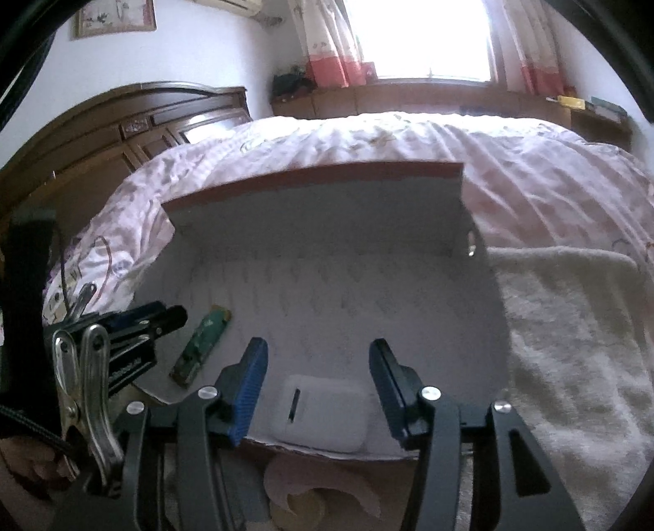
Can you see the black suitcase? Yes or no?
No
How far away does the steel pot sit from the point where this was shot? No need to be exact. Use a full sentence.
I don't see a steel pot.
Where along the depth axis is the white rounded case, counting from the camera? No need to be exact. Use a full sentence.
The depth at the white rounded case is 5 inches.
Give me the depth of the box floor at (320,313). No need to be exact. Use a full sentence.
The box floor at (320,313) has a depth from the camera of 8 inches.
